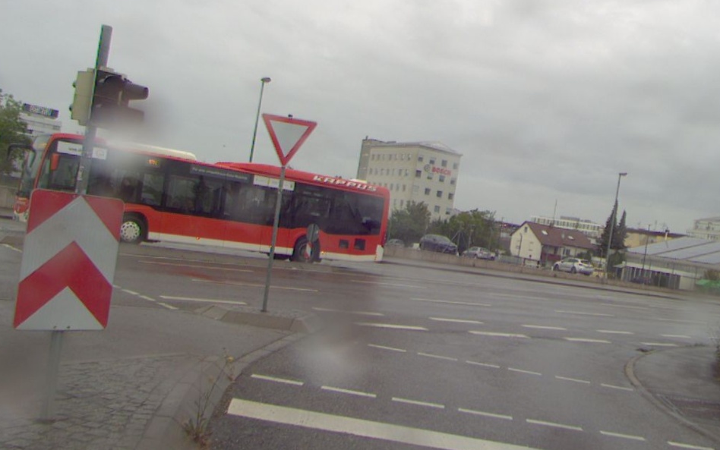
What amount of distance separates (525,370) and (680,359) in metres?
6.75

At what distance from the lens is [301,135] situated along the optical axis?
38.0 ft

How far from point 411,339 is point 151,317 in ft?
13.5

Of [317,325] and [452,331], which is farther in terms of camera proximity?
[452,331]

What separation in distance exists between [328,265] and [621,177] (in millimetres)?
33399

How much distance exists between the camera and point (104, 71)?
860 cm

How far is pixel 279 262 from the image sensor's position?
2451 cm

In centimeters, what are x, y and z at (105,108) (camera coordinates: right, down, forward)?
(-271, -121, 861)

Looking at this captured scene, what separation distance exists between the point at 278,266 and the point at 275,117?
12804 millimetres

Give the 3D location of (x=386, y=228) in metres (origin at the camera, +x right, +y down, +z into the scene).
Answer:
(1.05, 0.12, 28.92)

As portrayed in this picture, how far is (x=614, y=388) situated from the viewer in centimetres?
1057

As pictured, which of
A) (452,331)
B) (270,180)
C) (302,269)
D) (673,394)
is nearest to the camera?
(673,394)

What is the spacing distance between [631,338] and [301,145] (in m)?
11.9

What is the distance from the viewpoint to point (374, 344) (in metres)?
11.3

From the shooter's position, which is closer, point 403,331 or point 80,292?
point 80,292

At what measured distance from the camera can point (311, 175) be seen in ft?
89.2

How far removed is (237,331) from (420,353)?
8.61 feet

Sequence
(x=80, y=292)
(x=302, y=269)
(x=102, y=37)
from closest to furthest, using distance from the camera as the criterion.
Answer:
(x=80, y=292)
(x=102, y=37)
(x=302, y=269)

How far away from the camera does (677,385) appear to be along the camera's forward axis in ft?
38.5

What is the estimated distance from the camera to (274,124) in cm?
1154

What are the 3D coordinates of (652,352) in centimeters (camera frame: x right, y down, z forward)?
(681, 287, 1670)

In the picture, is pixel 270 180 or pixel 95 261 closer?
pixel 95 261

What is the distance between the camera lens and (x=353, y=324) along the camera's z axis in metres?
13.4
